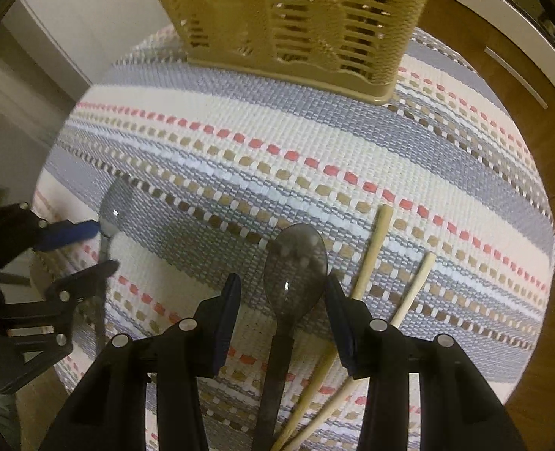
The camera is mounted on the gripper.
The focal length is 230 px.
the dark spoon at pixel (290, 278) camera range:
0.121 metres
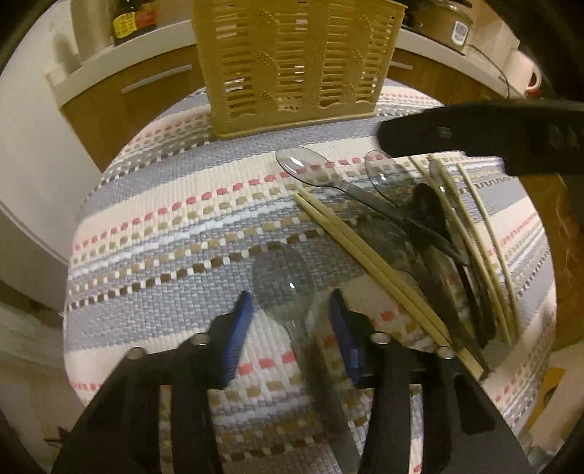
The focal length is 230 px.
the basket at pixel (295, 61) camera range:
0.140 metres
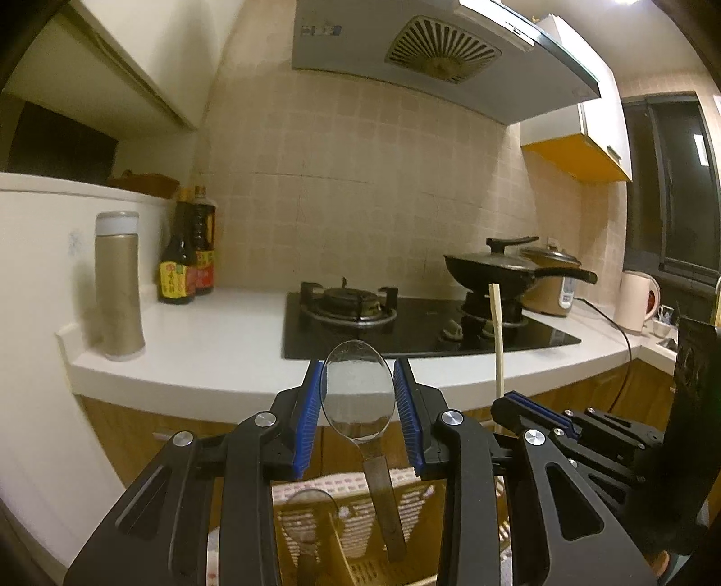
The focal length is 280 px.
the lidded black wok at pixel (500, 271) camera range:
0.611 metres
